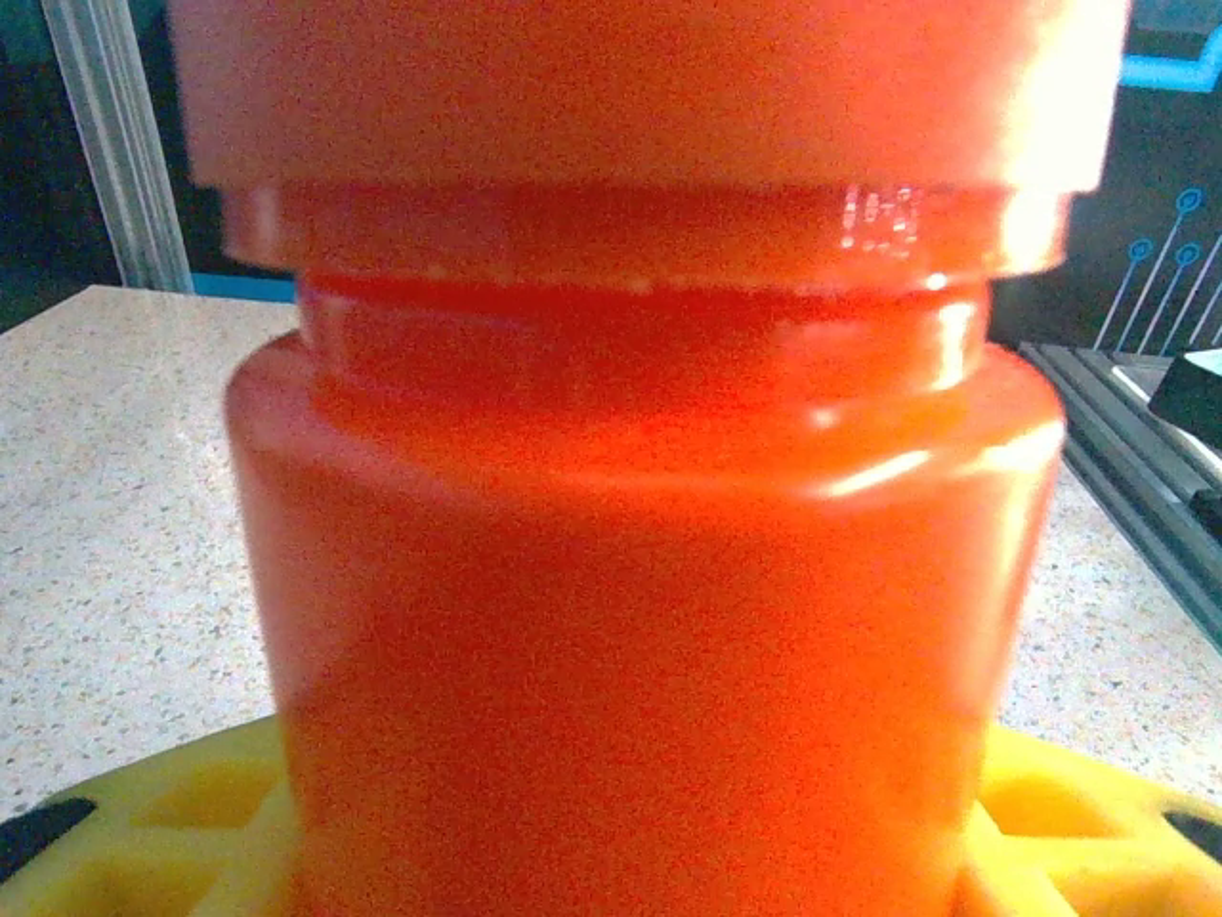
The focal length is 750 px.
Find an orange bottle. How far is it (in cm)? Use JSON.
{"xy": [642, 459], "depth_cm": 4.6}
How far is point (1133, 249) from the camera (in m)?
0.567
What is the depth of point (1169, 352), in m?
0.609
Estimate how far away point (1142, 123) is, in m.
0.522
